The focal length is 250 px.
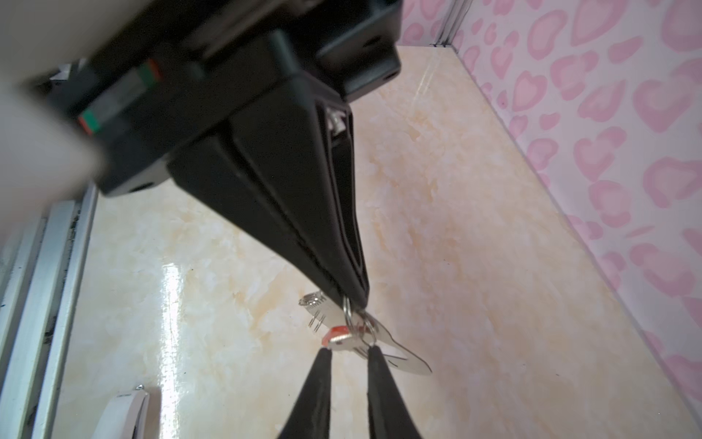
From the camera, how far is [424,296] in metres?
0.33

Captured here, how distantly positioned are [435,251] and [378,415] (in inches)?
12.63

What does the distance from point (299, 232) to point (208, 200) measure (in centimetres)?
2.8

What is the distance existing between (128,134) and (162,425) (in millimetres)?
287

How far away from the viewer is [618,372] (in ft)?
1.09

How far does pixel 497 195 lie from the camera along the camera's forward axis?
17.18 inches

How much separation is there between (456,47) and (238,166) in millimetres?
795

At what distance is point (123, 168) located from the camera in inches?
2.72

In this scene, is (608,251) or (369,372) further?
(608,251)

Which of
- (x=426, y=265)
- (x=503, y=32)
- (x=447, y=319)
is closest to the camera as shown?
(x=447, y=319)

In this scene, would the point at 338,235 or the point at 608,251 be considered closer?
the point at 338,235

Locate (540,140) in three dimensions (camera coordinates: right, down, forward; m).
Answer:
(0.384, -0.150, 0.492)

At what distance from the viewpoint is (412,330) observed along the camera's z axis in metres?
0.31

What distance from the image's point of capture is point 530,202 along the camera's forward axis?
44.4 centimetres

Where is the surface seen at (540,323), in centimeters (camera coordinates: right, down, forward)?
(26.8, 13.5, 34.3)

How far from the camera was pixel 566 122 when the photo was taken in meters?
0.45

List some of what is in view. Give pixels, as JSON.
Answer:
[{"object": "orange tag", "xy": [336, 334]}, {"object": "small wire ring", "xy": [346, 304]}]

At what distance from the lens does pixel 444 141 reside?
47.4 cm
